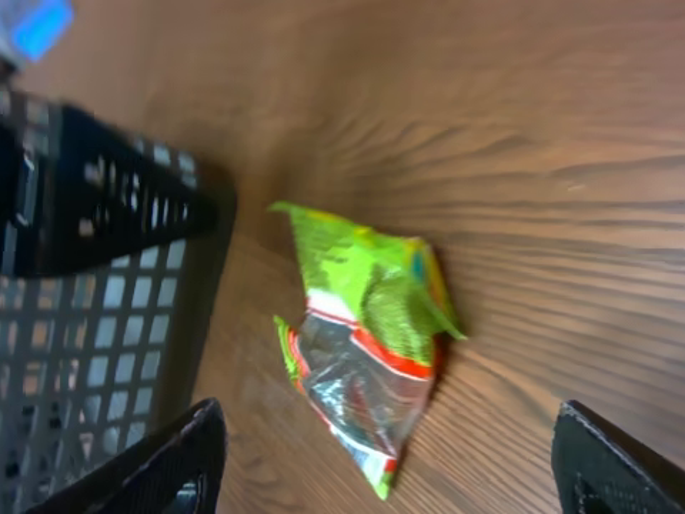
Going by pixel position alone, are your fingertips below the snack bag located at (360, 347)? Yep
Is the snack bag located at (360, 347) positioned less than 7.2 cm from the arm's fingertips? Nope
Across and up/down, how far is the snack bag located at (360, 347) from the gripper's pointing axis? 1.5 cm left and 7.9 cm down
